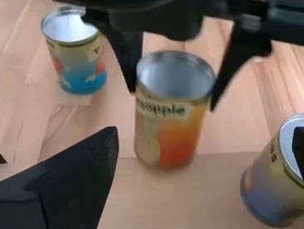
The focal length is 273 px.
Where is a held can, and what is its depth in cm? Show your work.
Location: (173, 108)
Opposite edges: (135, 100), (204, 118)
Apparent span = √((204 - 135)² + (118 - 100)²) = 71 px
Actual span ≈ 6.1 cm
Depth = focal length × actual span / apparent span = 273 × 6.1 / 71 = 23.5 cm
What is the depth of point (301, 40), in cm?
17.2
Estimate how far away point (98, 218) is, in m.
0.086
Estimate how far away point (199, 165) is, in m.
0.302
